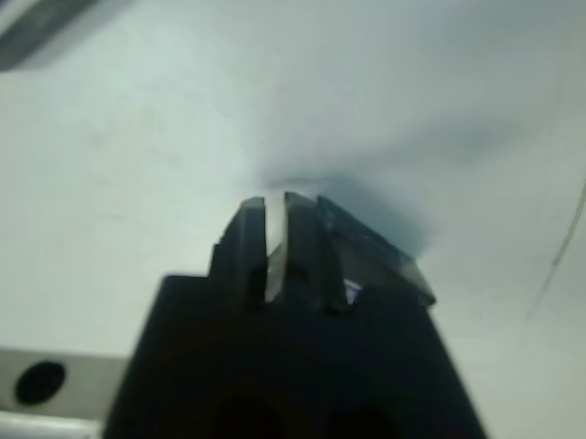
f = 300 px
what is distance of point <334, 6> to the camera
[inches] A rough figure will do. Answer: 4
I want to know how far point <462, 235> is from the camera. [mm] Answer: 134
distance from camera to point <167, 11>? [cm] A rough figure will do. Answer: 10
